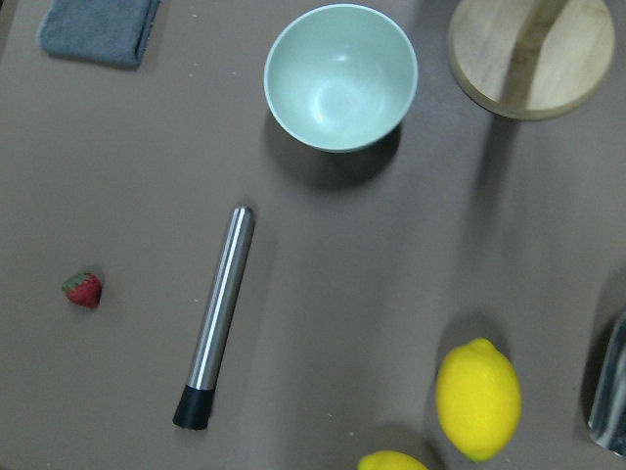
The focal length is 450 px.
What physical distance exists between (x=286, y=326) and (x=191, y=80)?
0.272m

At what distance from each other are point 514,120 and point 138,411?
0.451m

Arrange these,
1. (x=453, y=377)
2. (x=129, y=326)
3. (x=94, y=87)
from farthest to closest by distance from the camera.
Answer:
(x=94, y=87)
(x=129, y=326)
(x=453, y=377)

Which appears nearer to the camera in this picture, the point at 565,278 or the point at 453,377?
the point at 453,377

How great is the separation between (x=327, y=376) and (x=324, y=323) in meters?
0.048

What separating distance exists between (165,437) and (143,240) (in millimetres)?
191

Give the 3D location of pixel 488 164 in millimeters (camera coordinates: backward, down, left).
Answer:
(-420, -65, -162)

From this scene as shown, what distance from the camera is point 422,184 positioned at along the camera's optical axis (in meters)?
0.426

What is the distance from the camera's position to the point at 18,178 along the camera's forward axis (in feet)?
1.601

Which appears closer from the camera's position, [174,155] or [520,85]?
[520,85]

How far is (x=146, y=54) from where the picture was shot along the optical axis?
48.6cm

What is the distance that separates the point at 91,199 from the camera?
472 millimetres

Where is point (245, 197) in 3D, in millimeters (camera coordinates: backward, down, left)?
(-449, -36, 68)

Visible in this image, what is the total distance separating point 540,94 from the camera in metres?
0.414

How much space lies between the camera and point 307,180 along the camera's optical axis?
0.442 meters

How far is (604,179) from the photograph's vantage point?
404 mm

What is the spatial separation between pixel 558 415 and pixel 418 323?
0.137m

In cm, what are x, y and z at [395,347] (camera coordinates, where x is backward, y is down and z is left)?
(-41.0, 10.3, -7.4)

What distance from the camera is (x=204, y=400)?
1.342ft

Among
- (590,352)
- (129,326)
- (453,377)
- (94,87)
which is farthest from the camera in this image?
(94,87)

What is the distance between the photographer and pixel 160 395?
43.4 centimetres

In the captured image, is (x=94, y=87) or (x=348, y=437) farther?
(x=94, y=87)

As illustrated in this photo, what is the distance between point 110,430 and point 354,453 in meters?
0.236
